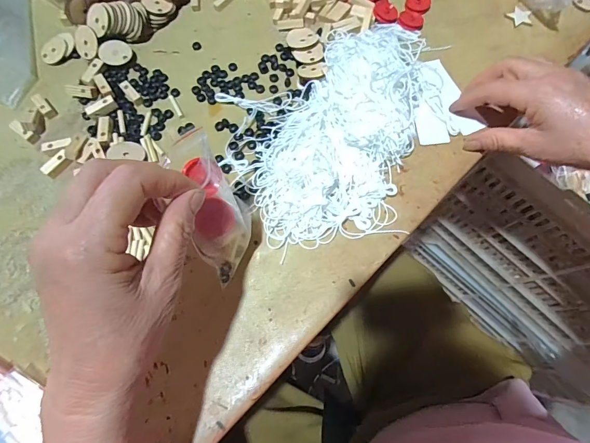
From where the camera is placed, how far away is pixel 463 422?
13.67 inches

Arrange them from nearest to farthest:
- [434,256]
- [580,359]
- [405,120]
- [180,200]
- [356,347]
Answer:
[180,200] → [405,120] → [356,347] → [580,359] → [434,256]

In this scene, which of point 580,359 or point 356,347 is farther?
point 580,359

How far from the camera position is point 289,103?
14.24 inches

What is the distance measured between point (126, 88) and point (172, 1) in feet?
0.435

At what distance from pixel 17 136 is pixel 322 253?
1.131ft

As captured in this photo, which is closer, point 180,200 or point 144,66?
point 180,200

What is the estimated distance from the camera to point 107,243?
15.8 centimetres

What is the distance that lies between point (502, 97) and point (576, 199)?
209 mm

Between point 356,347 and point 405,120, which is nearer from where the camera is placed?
point 405,120

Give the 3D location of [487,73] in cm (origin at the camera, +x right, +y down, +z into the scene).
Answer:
(17.9, -13.7, 31.4)

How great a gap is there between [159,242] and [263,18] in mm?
339

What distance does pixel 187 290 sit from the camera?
30.6cm

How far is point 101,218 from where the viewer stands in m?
0.161

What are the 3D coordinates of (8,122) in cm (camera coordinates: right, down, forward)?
(-30.7, -10.6, 36.3)

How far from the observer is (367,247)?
1.010 feet

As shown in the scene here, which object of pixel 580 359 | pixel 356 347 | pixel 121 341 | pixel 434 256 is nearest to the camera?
pixel 121 341

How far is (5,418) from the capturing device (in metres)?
0.261

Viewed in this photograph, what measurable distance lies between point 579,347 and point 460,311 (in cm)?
34.1

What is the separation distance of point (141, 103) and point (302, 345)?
306 millimetres

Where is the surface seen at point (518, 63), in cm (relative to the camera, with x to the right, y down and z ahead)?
(19.5, -13.9, 29.6)

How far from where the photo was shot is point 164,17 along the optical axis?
408 mm

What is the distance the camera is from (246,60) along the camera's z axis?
1.270 ft
